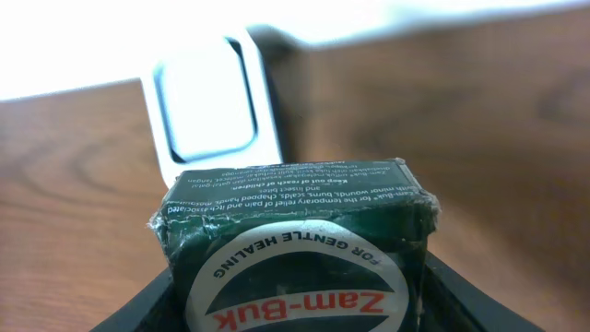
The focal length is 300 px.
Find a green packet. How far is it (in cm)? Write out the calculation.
Pixel: (291, 239)
Edge pixels: (163, 248), (426, 244)
Span in the image = √((426 - 163)² + (248 - 244)²) = 263 px
Actual span ≈ 5.7 cm
Depth = focal length · actual span / span in the image = 300 · 5.7 / 263 = 6.5 cm
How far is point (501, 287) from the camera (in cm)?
20.6
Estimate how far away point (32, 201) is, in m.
0.334
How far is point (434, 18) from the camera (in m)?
0.265
